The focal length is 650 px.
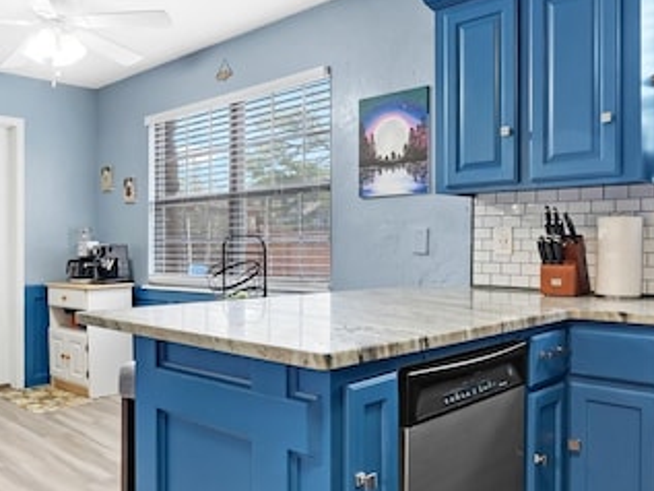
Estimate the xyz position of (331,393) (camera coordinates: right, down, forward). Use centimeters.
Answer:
(0, 27, 118)

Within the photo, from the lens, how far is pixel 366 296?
2.41 metres

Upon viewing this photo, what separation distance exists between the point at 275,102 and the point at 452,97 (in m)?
1.52

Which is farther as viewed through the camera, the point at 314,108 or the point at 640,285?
the point at 314,108

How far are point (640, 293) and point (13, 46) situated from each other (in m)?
3.86

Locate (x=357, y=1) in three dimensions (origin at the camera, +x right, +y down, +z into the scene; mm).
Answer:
(144, -1264, 3430)

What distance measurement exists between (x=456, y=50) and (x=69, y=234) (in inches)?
143

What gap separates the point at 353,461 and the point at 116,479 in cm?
210

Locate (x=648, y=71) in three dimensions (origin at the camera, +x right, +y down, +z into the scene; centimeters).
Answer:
(104, -57, 230)

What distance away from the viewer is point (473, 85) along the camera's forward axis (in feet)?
8.60

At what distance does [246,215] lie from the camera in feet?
13.5

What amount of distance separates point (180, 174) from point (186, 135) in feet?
0.93

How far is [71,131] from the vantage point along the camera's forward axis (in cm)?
510

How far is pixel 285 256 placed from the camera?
12.7ft

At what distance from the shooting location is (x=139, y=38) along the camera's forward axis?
13.2 feet

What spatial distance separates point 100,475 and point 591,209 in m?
2.43

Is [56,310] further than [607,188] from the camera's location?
Yes

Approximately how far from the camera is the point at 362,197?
3405mm

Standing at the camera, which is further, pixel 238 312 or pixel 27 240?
pixel 27 240

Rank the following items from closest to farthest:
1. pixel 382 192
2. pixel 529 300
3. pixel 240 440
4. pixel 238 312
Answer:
pixel 240 440
pixel 238 312
pixel 529 300
pixel 382 192

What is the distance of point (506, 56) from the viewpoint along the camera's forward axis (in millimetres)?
2525

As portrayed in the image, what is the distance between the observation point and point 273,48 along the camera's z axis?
388 centimetres

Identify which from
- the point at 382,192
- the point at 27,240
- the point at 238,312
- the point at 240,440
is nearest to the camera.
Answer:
the point at 240,440
